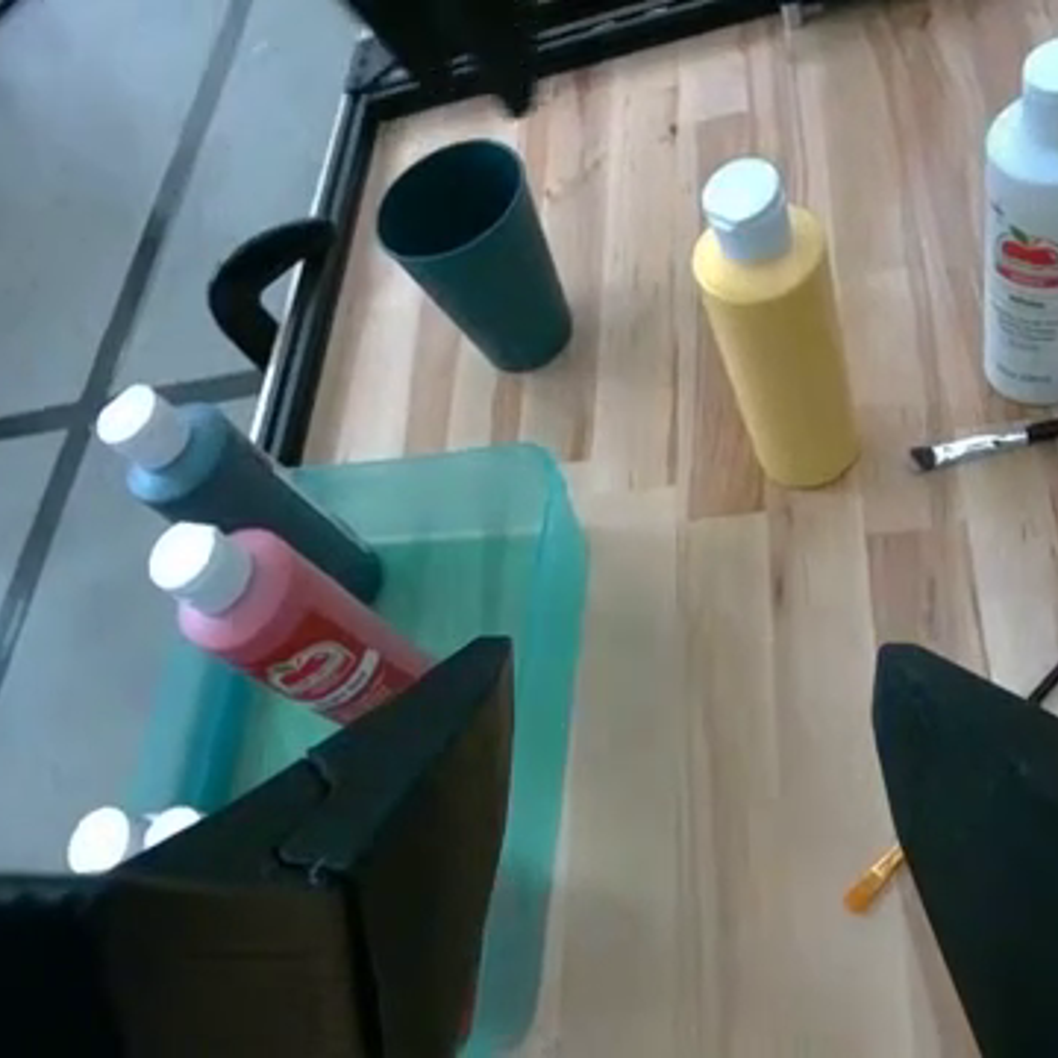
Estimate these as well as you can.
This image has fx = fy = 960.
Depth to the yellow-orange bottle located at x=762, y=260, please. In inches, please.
It's roughly 13.2 inches from the lens.

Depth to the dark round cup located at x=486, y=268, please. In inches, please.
It's roughly 18.3 inches from the lens.

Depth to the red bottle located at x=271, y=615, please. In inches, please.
It's roughly 13.4 inches from the lens.

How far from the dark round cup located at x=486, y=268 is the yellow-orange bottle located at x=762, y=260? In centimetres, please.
17.6 centimetres or so.

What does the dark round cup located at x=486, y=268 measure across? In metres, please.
Close to 0.070 metres.

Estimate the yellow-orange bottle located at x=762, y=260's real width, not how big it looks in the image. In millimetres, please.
That'd be about 46 millimetres.

